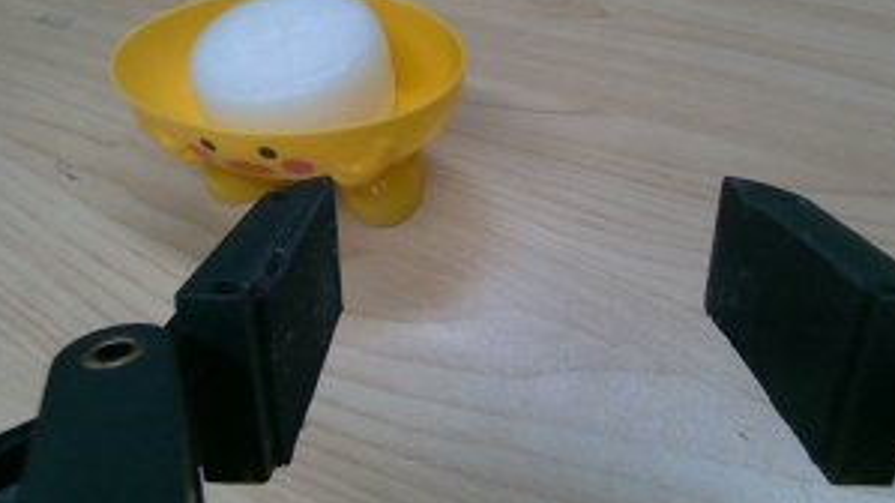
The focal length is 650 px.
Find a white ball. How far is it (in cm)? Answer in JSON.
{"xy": [288, 58], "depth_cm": 20.0}
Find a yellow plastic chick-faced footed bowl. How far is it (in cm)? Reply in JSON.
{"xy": [363, 154], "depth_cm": 19.9}
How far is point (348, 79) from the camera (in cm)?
20.2
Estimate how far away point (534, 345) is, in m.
0.202
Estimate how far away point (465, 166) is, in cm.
25.1
